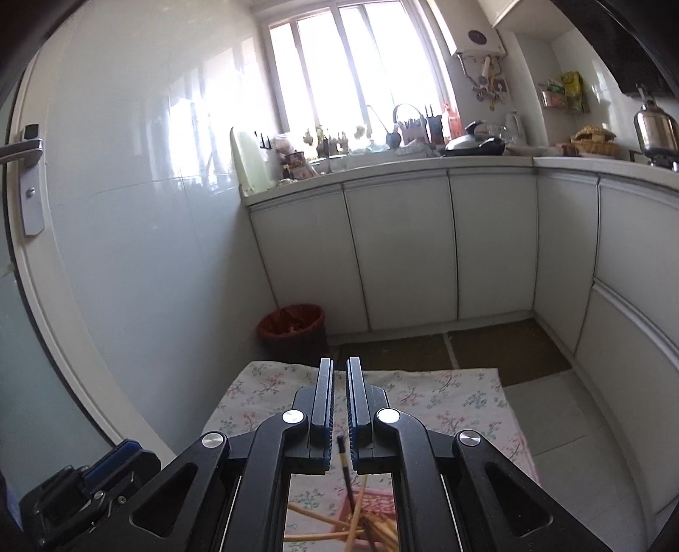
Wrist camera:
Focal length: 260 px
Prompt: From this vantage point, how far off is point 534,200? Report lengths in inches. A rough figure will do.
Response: about 31 inches

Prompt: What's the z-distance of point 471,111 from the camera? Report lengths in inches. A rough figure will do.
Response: about 43 inches

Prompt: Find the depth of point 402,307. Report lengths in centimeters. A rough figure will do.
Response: about 109 centimeters

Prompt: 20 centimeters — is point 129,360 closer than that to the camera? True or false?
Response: false

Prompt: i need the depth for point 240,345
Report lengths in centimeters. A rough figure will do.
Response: about 84 centimeters

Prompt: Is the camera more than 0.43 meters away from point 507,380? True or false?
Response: true

